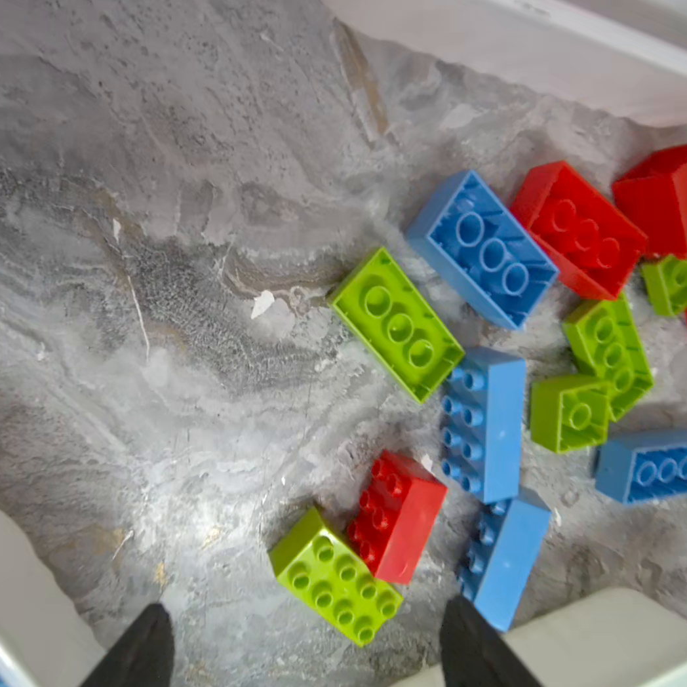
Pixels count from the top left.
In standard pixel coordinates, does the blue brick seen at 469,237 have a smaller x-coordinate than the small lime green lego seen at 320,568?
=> no
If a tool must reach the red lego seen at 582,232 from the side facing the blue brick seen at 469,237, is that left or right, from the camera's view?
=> left
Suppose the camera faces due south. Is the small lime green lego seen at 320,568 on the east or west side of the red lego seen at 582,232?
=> east
